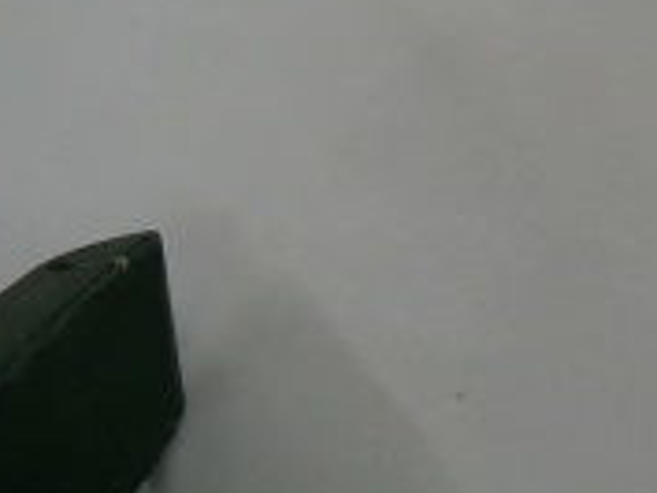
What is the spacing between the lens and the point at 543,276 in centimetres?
9.9

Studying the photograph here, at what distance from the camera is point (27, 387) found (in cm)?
6.9

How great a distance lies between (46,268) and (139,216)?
32 millimetres

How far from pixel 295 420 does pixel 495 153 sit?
43 mm

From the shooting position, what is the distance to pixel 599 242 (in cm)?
10.0

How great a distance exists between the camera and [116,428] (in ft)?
0.26

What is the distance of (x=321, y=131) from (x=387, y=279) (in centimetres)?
2.4

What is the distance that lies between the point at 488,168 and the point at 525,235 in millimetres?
11

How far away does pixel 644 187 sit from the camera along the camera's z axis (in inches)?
3.99

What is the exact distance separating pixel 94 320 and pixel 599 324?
56mm

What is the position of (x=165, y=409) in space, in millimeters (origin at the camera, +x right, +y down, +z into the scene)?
(-18, 18, 97)

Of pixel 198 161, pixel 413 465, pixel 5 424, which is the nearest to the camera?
pixel 5 424

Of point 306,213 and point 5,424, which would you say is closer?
point 5,424

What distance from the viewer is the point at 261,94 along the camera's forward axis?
11.9 cm

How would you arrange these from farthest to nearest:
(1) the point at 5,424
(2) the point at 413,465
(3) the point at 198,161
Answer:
(3) the point at 198,161
(2) the point at 413,465
(1) the point at 5,424

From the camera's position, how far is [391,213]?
10.7 centimetres

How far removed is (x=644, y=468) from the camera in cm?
8.8

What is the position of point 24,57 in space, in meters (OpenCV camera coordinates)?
(-0.043, -0.028, 0.129)

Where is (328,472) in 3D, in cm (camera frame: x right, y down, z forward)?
(0.0, 2.6, 9.6)

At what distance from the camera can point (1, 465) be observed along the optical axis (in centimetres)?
6.7

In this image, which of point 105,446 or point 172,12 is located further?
point 172,12

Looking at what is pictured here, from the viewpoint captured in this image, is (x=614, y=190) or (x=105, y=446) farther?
(x=614, y=190)

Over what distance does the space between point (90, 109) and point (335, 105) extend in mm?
35
